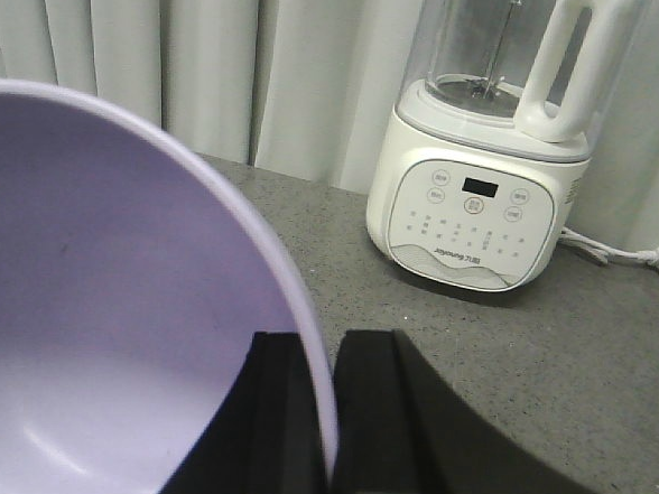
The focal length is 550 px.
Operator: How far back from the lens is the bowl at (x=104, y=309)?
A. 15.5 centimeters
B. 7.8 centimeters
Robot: A.
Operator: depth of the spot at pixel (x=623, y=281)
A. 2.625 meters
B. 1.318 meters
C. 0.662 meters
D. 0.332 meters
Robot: C.
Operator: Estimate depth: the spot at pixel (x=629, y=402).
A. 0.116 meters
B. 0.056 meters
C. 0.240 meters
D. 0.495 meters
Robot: D.
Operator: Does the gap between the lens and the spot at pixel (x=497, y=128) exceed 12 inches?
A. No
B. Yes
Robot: B.
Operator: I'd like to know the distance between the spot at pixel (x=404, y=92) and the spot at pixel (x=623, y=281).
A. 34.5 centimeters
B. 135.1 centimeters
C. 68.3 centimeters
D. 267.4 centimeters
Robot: A.
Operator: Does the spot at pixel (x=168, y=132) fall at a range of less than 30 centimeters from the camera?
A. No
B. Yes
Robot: A.
